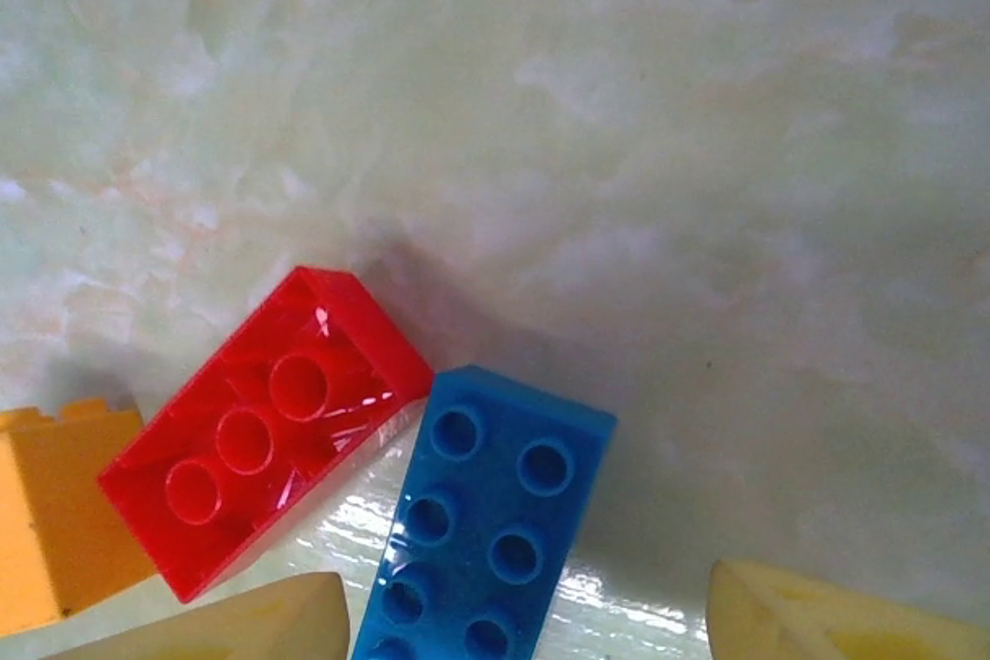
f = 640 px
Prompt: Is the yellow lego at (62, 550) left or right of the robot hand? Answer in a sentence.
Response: Horizontally, the yellow lego at (62, 550) is offset from the gripper to the left.

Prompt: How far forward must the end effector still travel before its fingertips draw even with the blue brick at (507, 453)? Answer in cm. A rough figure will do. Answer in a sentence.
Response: Depth-wise, along the approach, the blue brick at (507, 453) lies in front of the fingers by 2 cm.

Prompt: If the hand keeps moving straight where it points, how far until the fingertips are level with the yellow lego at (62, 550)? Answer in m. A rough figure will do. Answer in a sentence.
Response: Only counting the approach direction, the yellow lego at (62, 550) is forward of the fingertip plane by 0.03 m.

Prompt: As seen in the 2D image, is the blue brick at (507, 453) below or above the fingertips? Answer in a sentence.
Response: The blue brick at (507, 453) appears above the fingertips in the 2D image.

